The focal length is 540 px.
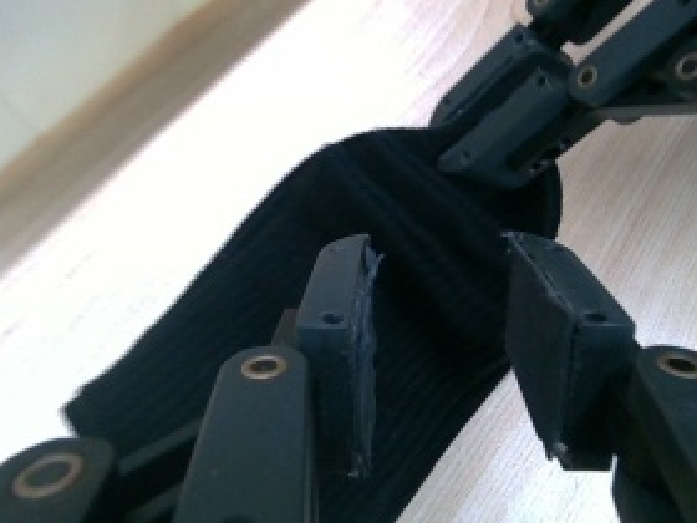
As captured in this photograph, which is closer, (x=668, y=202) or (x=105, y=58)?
(x=105, y=58)

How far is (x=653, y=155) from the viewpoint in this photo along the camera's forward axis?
19.7 centimetres

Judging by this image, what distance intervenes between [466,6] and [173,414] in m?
0.175

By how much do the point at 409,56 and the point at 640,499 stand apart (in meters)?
0.167

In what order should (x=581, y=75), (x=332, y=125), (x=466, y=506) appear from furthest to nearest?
(x=332, y=125) > (x=466, y=506) > (x=581, y=75)

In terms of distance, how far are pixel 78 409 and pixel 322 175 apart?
0.082 metres

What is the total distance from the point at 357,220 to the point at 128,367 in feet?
0.222

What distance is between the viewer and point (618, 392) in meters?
0.070

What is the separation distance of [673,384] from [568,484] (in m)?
0.117

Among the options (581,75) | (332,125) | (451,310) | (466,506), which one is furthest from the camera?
(332,125)

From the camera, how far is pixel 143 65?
18.0 cm

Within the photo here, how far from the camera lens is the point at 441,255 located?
0.139 meters

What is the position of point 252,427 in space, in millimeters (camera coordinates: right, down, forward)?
(-11, 19, 62)

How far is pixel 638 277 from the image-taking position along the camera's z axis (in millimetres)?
183

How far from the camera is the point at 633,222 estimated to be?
189 mm

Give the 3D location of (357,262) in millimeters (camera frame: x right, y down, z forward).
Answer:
(2, 0, 92)

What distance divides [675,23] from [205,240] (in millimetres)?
134

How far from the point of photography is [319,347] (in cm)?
7.6

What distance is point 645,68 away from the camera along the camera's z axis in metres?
0.109

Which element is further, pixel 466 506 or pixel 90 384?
pixel 466 506

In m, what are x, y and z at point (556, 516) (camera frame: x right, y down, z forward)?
(0.063, 0.077, 0.160)

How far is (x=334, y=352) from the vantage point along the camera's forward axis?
0.076 metres
